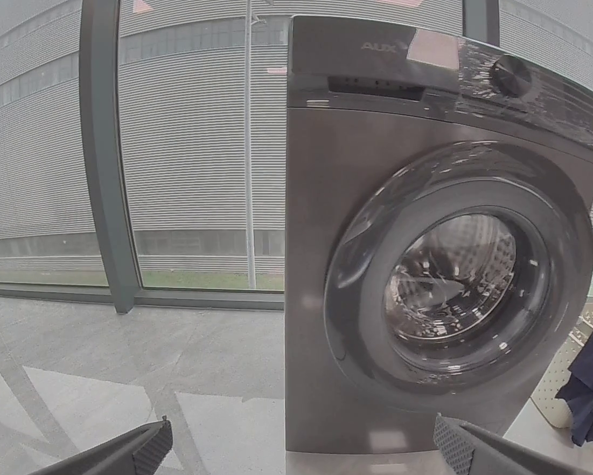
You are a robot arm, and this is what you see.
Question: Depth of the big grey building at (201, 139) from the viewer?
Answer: About 107.9 cm.

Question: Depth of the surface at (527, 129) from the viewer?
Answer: About 31.8 cm.

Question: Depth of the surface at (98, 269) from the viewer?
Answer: About 122.6 cm.

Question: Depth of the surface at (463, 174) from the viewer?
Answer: About 34.3 cm.

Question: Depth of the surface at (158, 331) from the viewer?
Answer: About 102.7 cm.

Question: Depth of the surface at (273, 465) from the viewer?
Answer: About 52.0 cm.

